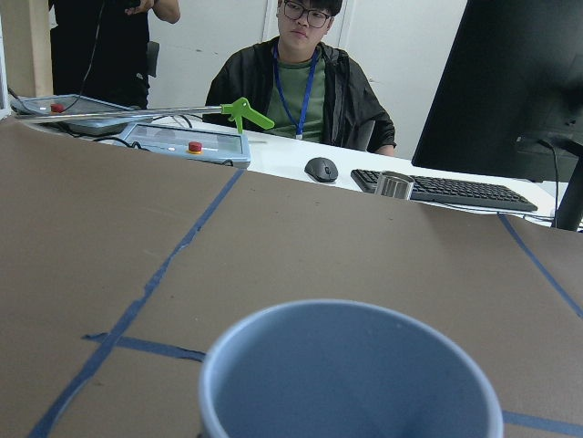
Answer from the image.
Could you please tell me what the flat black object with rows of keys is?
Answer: It is a computer keyboard.
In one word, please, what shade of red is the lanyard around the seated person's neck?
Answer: Blue
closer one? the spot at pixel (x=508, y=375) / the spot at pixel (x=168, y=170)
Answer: spot at pixel (x=508, y=375)
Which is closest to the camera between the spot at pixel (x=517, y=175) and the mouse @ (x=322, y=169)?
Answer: spot at pixel (x=517, y=175)
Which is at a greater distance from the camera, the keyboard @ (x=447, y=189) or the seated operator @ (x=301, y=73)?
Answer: seated operator
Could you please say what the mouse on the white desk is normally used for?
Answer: It is normally used to move the pointer and click on things on a computer screen.
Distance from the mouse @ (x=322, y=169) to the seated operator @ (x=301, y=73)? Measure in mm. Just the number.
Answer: 521
